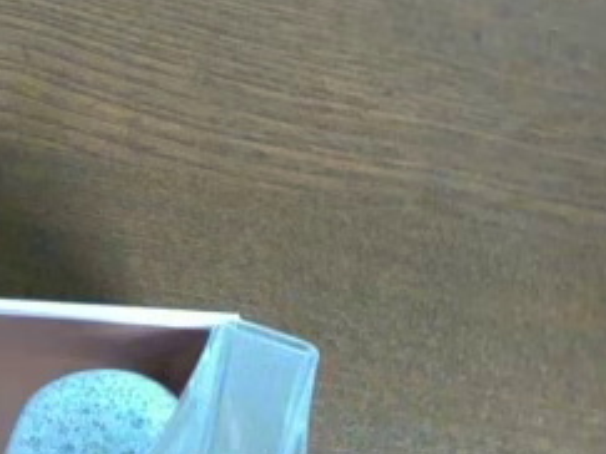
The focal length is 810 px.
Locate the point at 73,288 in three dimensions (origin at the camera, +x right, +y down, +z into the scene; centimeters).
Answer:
(-7.5, 2.0, 25.5)

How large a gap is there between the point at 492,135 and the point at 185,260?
0.416 ft

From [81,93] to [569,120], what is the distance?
7.26 inches

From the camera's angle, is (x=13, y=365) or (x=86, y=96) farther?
(x=86, y=96)

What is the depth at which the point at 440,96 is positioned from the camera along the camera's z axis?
1.044ft

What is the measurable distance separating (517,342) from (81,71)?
17.9 centimetres

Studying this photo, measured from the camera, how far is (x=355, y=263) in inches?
11.38

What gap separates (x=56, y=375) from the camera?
0.241 m

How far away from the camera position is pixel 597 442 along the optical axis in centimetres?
30.0

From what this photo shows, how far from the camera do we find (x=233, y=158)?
285 mm

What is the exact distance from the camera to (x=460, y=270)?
0.301m

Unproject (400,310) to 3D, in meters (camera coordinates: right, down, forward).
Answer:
(0.032, 0.029, 0.290)

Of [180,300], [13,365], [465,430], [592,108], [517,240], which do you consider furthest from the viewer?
[592,108]

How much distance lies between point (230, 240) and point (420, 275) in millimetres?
68

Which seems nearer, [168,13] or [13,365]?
[13,365]

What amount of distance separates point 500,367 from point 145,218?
0.132m

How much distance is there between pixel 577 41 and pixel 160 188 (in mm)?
178

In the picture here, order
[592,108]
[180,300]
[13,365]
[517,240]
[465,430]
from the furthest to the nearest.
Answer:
1. [592,108]
2. [517,240]
3. [465,430]
4. [180,300]
5. [13,365]

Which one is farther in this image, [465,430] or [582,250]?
[582,250]

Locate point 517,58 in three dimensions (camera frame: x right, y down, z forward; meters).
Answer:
(0.079, -0.064, 0.334)

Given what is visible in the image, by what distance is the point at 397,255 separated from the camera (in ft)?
0.968

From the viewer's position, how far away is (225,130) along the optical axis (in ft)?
0.941

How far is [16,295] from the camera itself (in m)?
0.247
